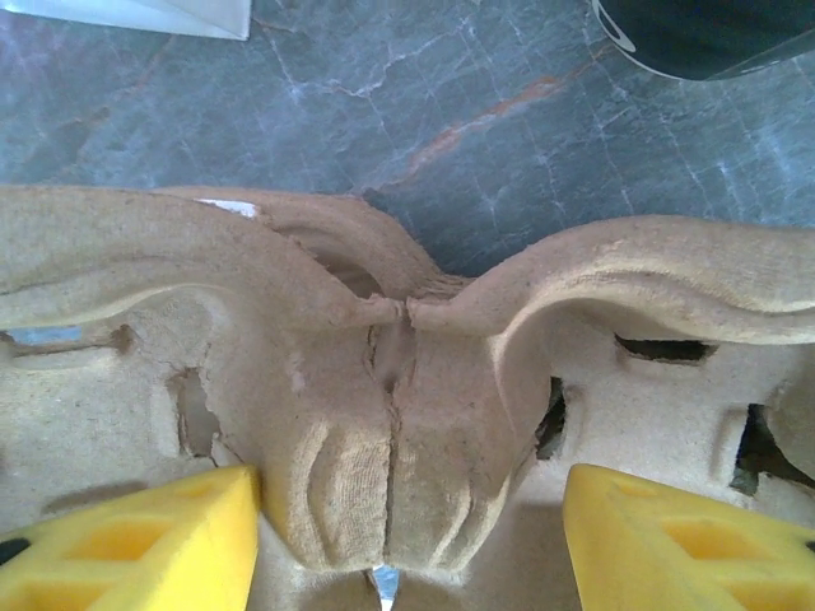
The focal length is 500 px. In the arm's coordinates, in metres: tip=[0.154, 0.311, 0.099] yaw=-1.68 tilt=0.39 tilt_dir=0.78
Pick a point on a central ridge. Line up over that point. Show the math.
Central ridge: at (401, 407)
Spot straight below the gripper: (414, 488)
Gap right in the image ~ 0.003 m
Gap up in the image ~ 0.021 m
Image right, in the arm's axes = (cos(yaw), sin(yaw)) = (cos(-1.68), sin(-1.68)) = (-0.109, -0.994)
Image up, in the arm's axes = (-sin(yaw), cos(yaw)) = (0.994, -0.109)
Move = gap right * image right + gap up * image up = 0.003 * (-0.109, -0.994) + 0.021 * (0.994, -0.109) = (0.021, -0.005) m
Target = tip + move = (0.154, 0.311) + (0.021, -0.005) = (0.175, 0.306) m
Length of the move = sqrt(0.021**2 + (-0.005)**2) = 0.022 m
Lined up before the move (within 0.02 m)? 0.022 >= 0.02, so no
